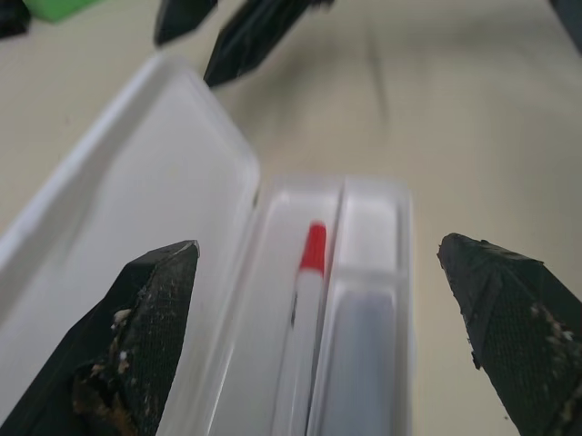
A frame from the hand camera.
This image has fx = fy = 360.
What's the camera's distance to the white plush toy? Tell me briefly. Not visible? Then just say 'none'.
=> none
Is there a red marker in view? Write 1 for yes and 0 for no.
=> 1
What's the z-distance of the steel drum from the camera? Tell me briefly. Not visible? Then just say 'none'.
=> none
